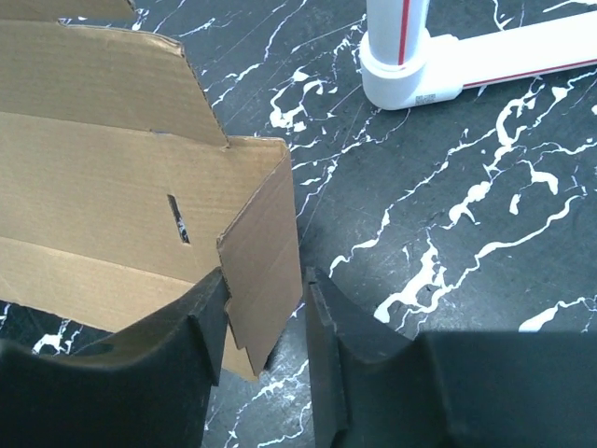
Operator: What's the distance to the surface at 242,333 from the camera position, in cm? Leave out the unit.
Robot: 16.8
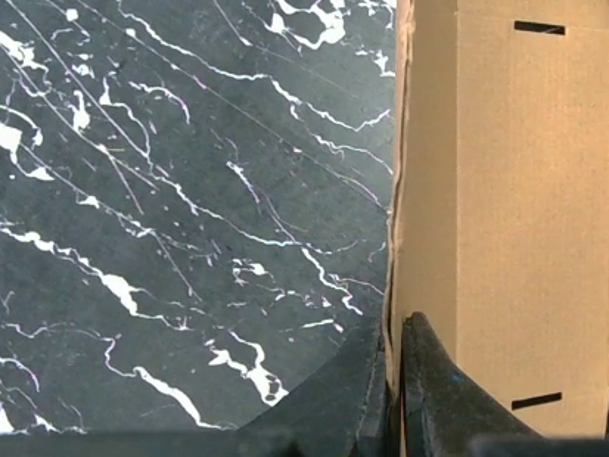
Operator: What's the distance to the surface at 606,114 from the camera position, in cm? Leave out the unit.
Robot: 28.3
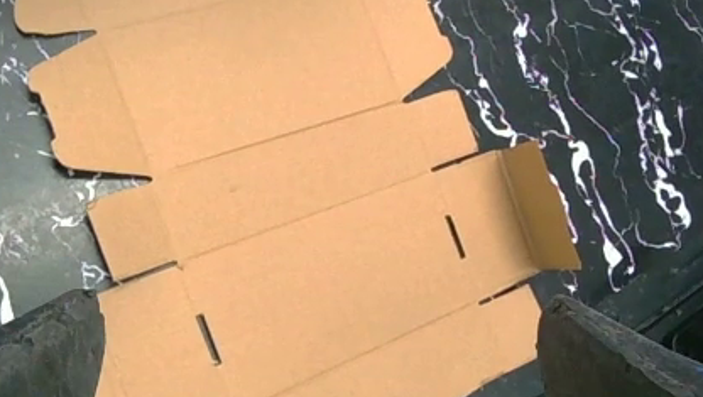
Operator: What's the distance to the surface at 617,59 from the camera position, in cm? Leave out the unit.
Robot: 57.2
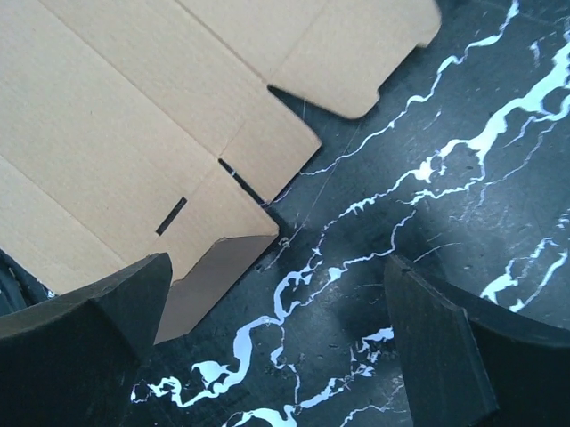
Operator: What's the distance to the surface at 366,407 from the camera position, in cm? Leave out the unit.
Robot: 20.1
